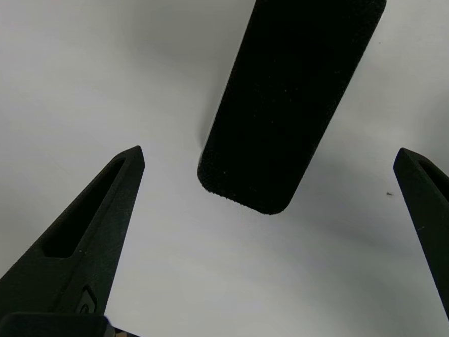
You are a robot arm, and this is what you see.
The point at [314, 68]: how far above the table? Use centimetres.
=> Its height is 3.3 cm.
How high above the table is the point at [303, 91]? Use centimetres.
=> Its height is 3.3 cm.
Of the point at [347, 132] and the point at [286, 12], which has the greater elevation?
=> It's the point at [286, 12].
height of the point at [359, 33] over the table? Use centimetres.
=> It's 3.2 cm up.
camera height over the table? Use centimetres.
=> It's 19.5 cm up.
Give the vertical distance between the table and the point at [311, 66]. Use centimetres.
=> Its height is 3.3 cm.
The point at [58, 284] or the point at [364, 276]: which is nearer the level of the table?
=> The point at [364, 276] is lower.
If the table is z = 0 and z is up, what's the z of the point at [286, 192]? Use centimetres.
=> Its height is 3.3 cm.
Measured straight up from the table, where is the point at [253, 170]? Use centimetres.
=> Its height is 3.3 cm.
